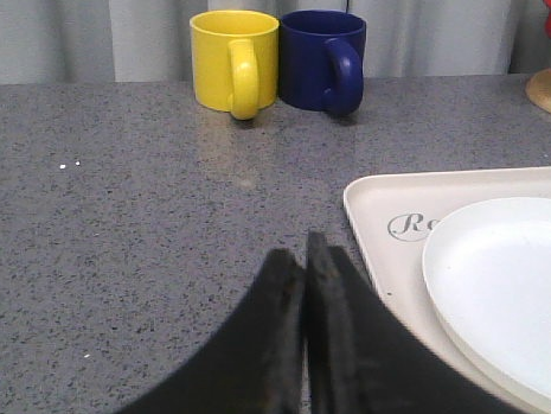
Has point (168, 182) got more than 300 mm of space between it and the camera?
Yes.
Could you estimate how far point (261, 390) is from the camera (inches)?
Its depth is about 2.8 in.
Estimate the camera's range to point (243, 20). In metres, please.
Point (243, 20) sits about 0.600 m away.
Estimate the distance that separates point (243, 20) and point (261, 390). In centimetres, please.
About 57.3 cm apart.
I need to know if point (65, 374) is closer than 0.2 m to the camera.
No.
